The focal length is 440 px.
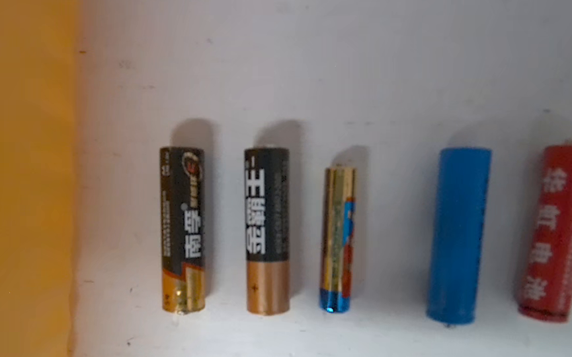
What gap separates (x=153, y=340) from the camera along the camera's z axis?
144 mm

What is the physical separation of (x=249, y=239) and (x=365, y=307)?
0.044 metres

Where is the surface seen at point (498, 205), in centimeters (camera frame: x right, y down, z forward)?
(6.4, 0.9, 14.3)

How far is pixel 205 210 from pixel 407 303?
71mm

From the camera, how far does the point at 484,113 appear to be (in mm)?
144

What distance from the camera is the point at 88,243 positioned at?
0.146 m

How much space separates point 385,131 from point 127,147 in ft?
0.271

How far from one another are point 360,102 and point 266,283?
5.9 centimetres

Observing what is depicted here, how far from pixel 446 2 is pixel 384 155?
0.144 feet

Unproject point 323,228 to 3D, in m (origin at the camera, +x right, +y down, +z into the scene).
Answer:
(0.011, 0.015, 0.138)

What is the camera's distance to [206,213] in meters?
0.145

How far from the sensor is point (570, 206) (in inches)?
5.11

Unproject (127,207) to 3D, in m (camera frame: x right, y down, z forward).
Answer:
(-0.053, 0.010, 0.146)

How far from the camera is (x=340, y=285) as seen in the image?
0.135m

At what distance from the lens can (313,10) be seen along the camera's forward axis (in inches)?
5.77

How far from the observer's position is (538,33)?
0.145 meters

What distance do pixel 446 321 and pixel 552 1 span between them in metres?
0.091

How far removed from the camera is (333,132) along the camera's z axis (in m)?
0.145
